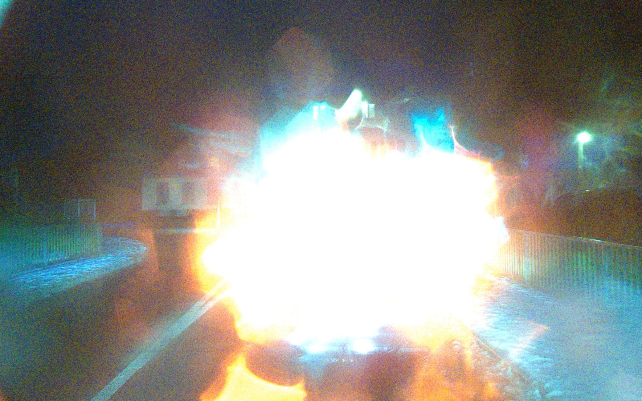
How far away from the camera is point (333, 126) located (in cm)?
4961

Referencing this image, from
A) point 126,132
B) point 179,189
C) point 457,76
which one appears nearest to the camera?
point 457,76

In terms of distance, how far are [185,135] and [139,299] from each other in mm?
62378

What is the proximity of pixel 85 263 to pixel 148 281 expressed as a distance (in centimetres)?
343

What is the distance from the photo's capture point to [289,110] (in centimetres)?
5054

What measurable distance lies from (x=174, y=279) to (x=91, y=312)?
3761mm

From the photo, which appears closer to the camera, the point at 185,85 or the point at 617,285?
the point at 617,285

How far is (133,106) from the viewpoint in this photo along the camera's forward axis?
2632 inches

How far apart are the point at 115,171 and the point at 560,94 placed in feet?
185

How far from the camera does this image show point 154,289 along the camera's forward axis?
11.0 metres

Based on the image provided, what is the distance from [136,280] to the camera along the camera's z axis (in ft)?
40.3

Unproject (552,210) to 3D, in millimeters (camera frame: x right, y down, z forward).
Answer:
(6188, 260, 15577)

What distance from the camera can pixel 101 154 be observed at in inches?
2562

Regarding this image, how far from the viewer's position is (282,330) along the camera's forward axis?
15.5ft

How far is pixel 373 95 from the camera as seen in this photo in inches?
1919

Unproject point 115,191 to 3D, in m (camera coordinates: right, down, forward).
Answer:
(-21.59, -0.85, 62.01)

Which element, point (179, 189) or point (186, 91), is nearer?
point (179, 189)

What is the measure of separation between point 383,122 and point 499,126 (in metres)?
37.1

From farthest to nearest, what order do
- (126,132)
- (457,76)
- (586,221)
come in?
(126,132), (457,76), (586,221)

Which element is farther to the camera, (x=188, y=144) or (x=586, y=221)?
(x=188, y=144)

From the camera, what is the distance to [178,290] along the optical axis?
1050cm

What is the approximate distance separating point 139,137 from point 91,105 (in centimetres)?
601

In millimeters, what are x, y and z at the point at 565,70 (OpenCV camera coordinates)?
(6347, -3219, 15139)
